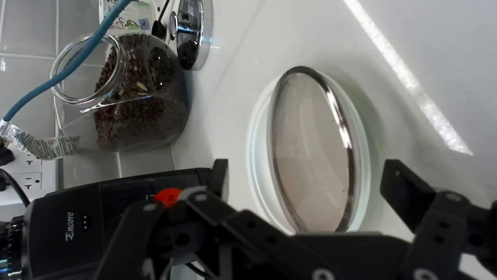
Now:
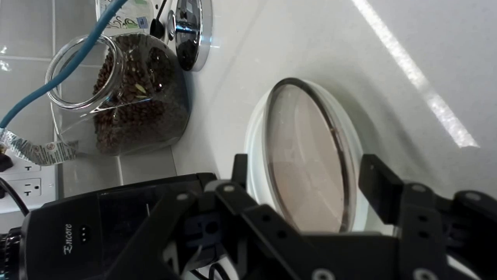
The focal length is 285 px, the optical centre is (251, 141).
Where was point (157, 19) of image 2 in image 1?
[158, 21]
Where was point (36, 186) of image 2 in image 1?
[37, 180]
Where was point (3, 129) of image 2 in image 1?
[7, 122]
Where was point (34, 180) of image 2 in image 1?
[35, 174]
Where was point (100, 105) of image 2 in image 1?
[102, 102]
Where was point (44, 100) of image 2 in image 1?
[47, 97]
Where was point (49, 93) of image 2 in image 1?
[53, 88]
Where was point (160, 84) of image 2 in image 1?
[160, 83]
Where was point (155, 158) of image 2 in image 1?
[153, 155]
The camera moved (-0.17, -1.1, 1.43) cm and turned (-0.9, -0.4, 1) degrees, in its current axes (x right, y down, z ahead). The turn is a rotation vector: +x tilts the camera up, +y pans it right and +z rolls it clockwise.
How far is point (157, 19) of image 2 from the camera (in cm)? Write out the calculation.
Same point in image 1: (158, 21)
Lens distortion: small
Corrected for the turn = (158, 21) rotated by (0.9, 0.4, -1) degrees = (157, 18)
Parallax in y = 18 - 19 = -1 px, too small to triangulate
Depth: about 57.7 cm
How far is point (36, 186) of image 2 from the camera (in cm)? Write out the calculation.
Same point in image 1: (37, 180)
Lens distortion: small
Corrected for the turn = (37, 180) rotated by (0.9, 0.4, -1) degrees = (41, 179)
Parallax in y = 179 - 186 = -7 px, too small to triangulate
Depth: about 48.0 cm
